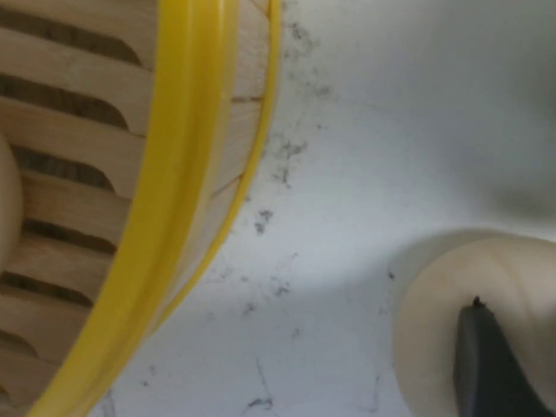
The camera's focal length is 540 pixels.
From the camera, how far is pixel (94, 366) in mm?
85 mm
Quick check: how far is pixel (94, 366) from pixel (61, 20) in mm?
69 mm
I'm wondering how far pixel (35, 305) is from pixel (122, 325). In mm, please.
53 mm
